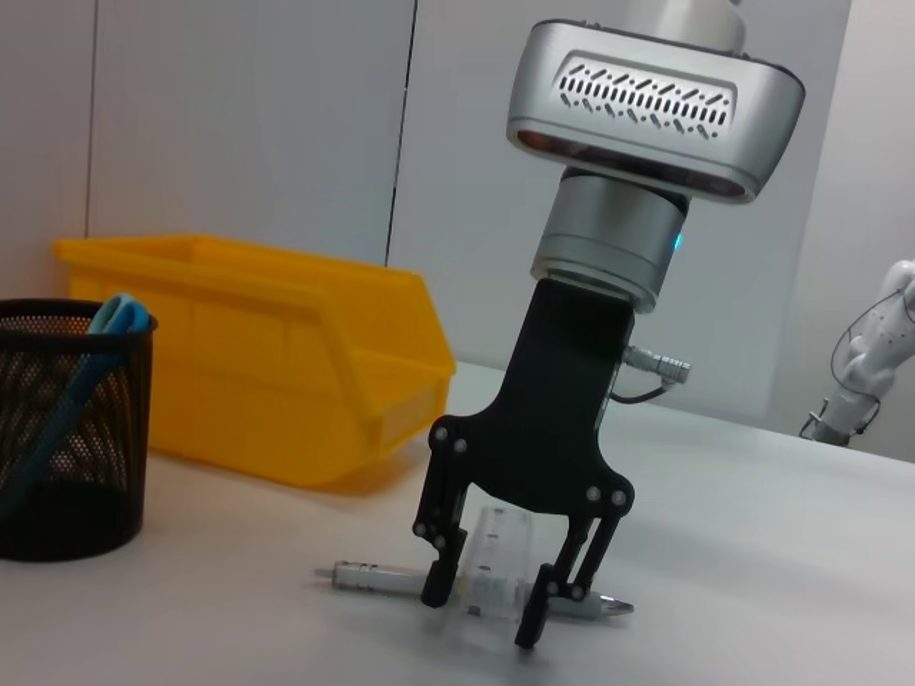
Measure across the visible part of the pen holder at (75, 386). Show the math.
Physical size ~ 12.9 cm
Edges: (77, 302), (77, 558)
Size in pixels = 558 - 302 = 256 px
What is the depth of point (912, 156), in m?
2.280
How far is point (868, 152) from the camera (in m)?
2.317
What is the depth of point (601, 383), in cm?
34.2
